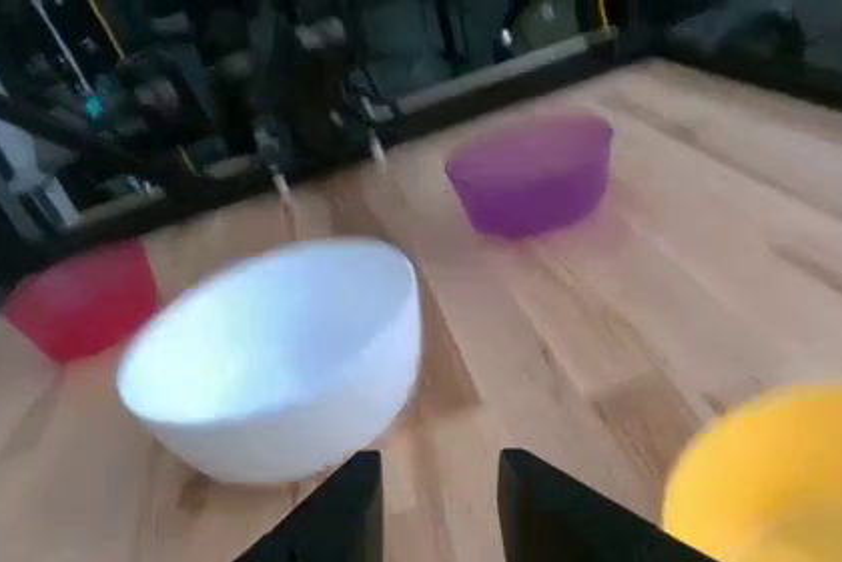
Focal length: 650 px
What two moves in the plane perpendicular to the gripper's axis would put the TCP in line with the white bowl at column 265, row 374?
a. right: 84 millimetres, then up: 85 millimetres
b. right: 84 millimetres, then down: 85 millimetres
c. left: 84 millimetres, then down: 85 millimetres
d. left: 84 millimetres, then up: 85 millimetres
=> c
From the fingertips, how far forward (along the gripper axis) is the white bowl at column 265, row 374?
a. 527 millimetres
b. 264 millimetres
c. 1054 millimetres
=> b
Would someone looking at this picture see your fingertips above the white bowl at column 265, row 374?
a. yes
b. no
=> b
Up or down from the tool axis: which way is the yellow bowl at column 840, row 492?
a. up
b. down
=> b
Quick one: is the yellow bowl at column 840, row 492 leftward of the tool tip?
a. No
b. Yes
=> a
